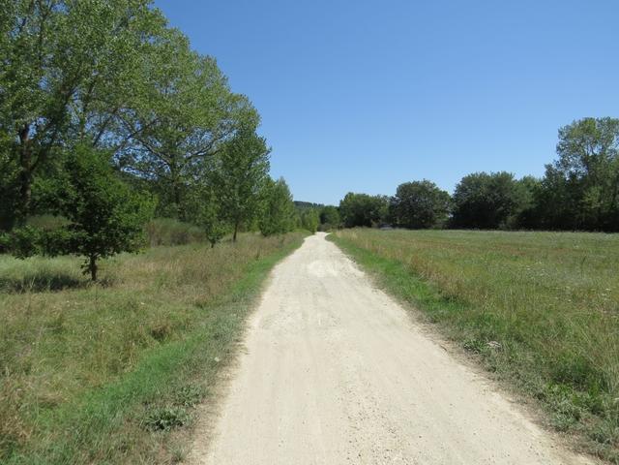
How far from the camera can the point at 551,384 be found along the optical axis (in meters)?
4.95

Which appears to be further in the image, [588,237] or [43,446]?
[588,237]

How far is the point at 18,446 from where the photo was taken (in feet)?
11.5

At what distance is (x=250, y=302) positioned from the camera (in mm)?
10555

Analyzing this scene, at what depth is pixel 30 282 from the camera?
10.1 metres

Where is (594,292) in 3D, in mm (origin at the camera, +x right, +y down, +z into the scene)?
(6704, 1400, 8836)

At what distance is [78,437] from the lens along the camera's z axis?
3.61m

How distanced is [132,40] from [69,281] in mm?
15962

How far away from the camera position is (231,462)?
341 cm

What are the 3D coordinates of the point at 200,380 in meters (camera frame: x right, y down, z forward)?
(-1.50, 2.03, 5.18)

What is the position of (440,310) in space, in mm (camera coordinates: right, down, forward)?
(3139, 1865, 8992)

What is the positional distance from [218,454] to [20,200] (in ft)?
74.0

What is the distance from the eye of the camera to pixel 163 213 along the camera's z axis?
2964 cm

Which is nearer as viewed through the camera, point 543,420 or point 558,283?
point 543,420

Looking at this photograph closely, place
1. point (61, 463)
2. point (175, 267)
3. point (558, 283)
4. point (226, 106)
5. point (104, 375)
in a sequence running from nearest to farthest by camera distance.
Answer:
point (61, 463) < point (104, 375) < point (558, 283) < point (175, 267) < point (226, 106)

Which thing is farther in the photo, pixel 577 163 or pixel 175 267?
pixel 577 163

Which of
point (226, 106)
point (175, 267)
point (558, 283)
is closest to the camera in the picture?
point (558, 283)

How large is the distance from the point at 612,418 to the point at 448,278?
7.27 m

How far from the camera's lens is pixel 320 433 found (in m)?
3.91

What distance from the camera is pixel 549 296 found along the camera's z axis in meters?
8.49

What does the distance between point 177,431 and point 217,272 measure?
10.1 metres

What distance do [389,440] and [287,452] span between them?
104cm

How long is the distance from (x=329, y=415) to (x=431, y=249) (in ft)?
79.7
